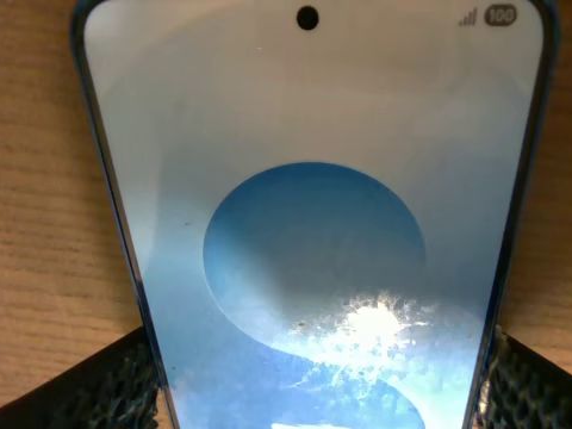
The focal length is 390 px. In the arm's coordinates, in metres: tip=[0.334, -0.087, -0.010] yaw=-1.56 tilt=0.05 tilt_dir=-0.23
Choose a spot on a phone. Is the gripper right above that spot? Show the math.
Phone: pixel (316, 125)
Spot straight below the gripper: (319, 352)
Offset right in the image ~ 0.000 m
Offset up in the image ~ 0.057 m
Image right, in the arm's axes = (cos(yaw), sin(yaw)) = (cos(-1.56), sin(-1.56)) = (0.011, -1.000)
Image up, in the arm's axes = (-sin(yaw), cos(yaw)) = (1.000, 0.011)
Move = offset right * image right + offset up * image up = 0.000 * (0.011, -1.000) + 0.057 * (1.000, 0.011) = (0.057, 0.001) m
New position = tip + move = (0.334, -0.087) + (0.057, 0.001) = (0.391, -0.086) m
Length of the move = sqrt(0.057**2 + 0.001**2) = 0.057 m
Lined up (within 0.02 m)? 0.057 >= 0.02, so no
